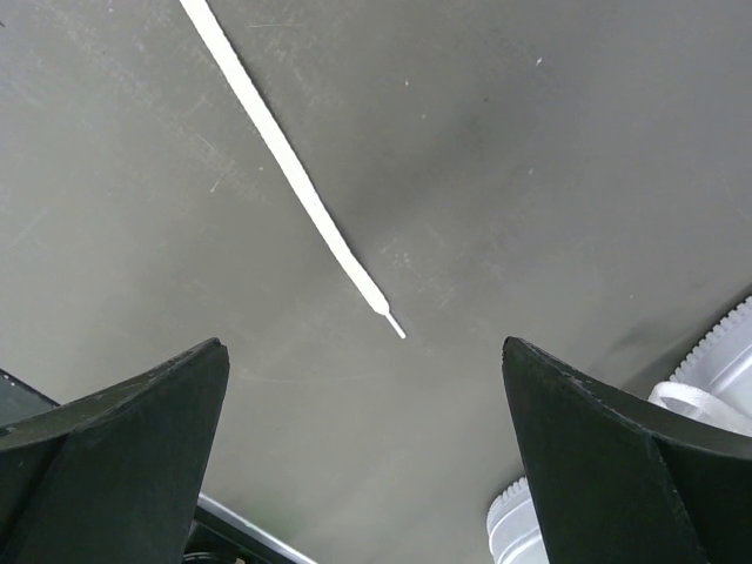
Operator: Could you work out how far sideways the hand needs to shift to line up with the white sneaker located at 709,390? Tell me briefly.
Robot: Close to 163 mm right.
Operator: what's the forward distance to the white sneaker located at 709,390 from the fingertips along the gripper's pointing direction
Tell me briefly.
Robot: Close to 20 mm.
